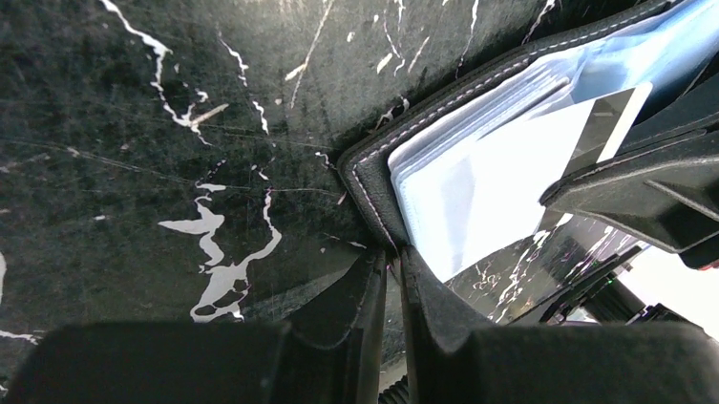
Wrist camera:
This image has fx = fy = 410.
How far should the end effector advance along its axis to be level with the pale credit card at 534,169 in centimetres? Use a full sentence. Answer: In the pointing direction, the distance still to close between the jaws and the pale credit card at 534,169 is 1.3cm.
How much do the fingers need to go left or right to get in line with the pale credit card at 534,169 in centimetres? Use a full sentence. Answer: To line the gripper up with the pale credit card at 534,169, it needs to move 4.7cm right.
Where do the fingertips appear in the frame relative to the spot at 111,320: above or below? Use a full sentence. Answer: In the frame, the fingertips are above the spot at 111,320.
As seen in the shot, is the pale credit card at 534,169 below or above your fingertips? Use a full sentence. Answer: The pale credit card at 534,169 appears above the fingertips in the shot.
